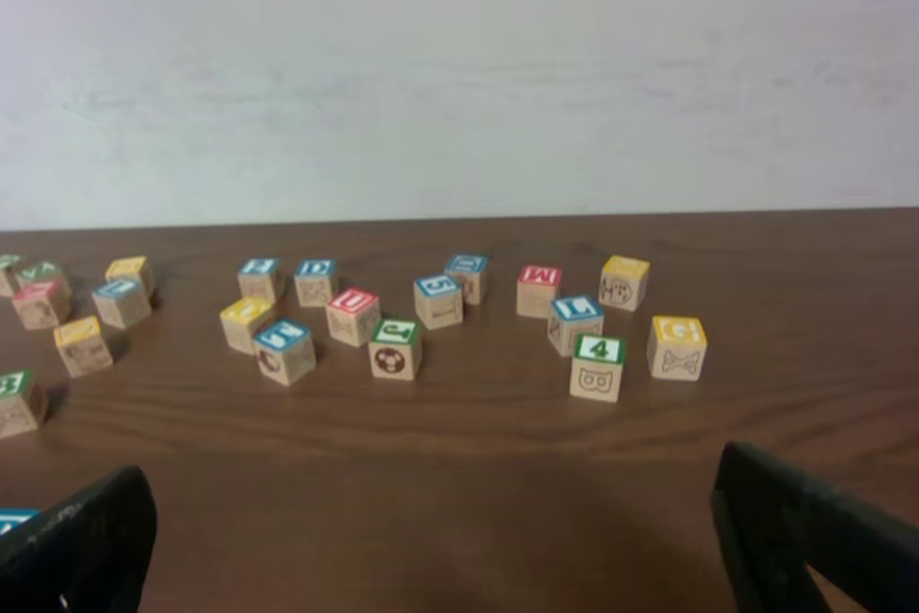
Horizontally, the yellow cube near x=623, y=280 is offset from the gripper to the right.
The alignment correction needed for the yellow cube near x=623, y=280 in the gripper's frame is 16 cm right and 9 cm down.
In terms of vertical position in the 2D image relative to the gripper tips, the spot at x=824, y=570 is further down.
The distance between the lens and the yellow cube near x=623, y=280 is 43 cm.
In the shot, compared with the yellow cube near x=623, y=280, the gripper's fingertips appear lower.
